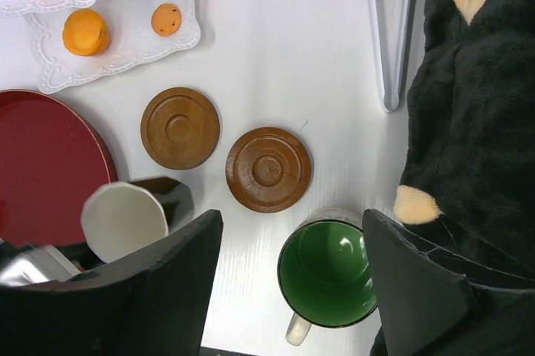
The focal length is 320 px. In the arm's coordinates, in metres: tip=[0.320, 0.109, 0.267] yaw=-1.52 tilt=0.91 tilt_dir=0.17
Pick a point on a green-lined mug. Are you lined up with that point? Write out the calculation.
Green-lined mug: pixel (325, 283)
Where the gripper would land, going straight down: (326, 195)
Gap right in the image ≈ 0.000 m
Gap up in the image ≈ -0.107 m
Image right, in the arm's axes = (cos(yaw), sin(yaw)) = (cos(-1.52), sin(-1.52)) = (0.051, -0.999)
Image up, in the arm's axes = (-sin(yaw), cos(yaw)) = (0.999, 0.051)
Move = gap right × image right + gap up × image up = 0.000 × (0.051, -0.999) + (-0.107) × (0.999, 0.051) = (-0.107, -0.005) m
Goal = tip + move = (0.320, 0.109) + (-0.107, -0.005) = (0.213, 0.104) m
Length of the move = √((-0.107)² + (-0.005)²) = 0.107 m
Lined up (within 0.02 m)? 0.107 ≥ 0.02, so no
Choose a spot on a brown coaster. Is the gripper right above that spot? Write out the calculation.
Brown coaster: pixel (269, 166)
Where the gripper would land, going straight down: (326, 195)
Gap right in the image ≈ -0.072 m
Gap up in the image ≈ 0.037 m
Image right, in the arm's axes = (cos(yaw), sin(yaw)) = (cos(-1.52), sin(-1.52)) = (0.051, -0.999)
Image up, in the arm's axes = (-sin(yaw), cos(yaw)) = (0.999, 0.051)
Move = gap right × image right + gap up × image up = -0.072 × (0.051, -0.999) + 0.037 × (0.999, 0.051) = (0.033, 0.074) m
Goal = tip + move = (0.320, 0.109) + (0.033, 0.074) = (0.353, 0.183) m
Length of the move = √(0.033² + 0.074²) = 0.081 m
Lined up (within 0.02 m)? 0.081 ≥ 0.02, so no
